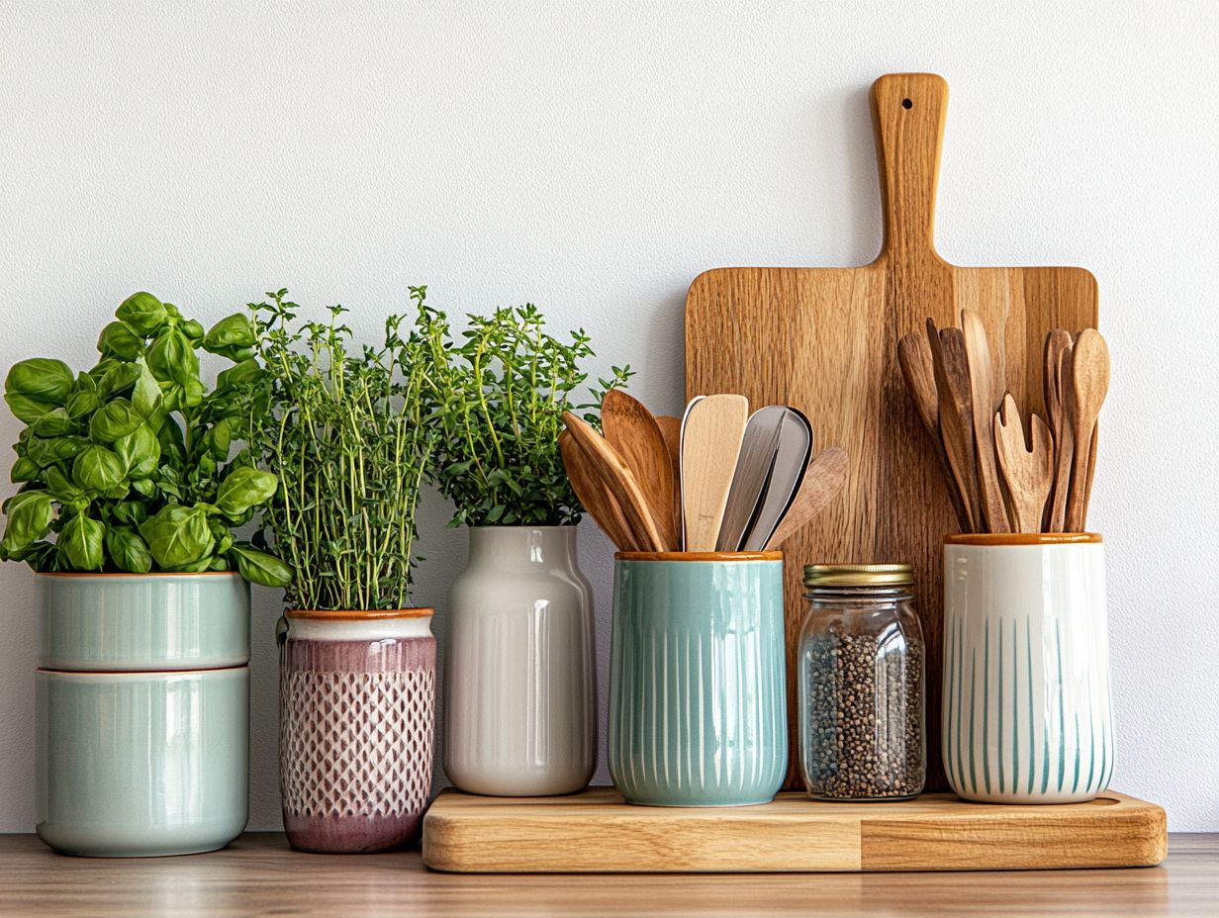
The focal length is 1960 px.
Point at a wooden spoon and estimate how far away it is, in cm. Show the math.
Location: (983, 419)
Opposite edges: (971, 310), (994, 531)
Span in pixels = sqrt((994 - 971)^2 + (531 - 310)^2) = 222 px
Real span ≈ 13.8 cm
Depth = focal length * real span / span in pixels = 1960 * 13.8 / 222 = 121.8 cm
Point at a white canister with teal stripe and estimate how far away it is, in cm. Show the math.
Location: (1025, 667)
Opposite edges: (1023, 533), (1030, 801)
Span in pixels = sqrt((1030 - 1023)^2 + (801 - 533)^2) = 268 px
Real span ≈ 15.8 cm
Depth = focal length * real span / span in pixels = 1960 * 15.8 / 268 = 115.6 cm
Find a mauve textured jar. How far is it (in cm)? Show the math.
Location: (355, 728)
Opposite edges: (347, 853), (362, 613)
Span in pixels = sqrt((362 - 347)^2 + (853 - 613)^2) = 240 px
Real span ≈ 14.2 cm
Depth = focal length * real span / span in pixels = 1960 * 14.2 / 240 = 116.0 cm
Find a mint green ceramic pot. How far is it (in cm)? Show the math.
Location: (142, 712)
Opposite edges: (136, 856), (150, 576)
Span in pixels = sqrt((150 - 136)^2 + (856 - 576)^2) = 280 px
Real span ≈ 16.4 cm
Depth = focal length * real span / span in pixels = 1960 * 16.4 / 280 = 114.8 cm
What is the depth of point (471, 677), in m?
1.196
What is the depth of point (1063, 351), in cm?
121.7
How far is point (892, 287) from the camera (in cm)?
127.0
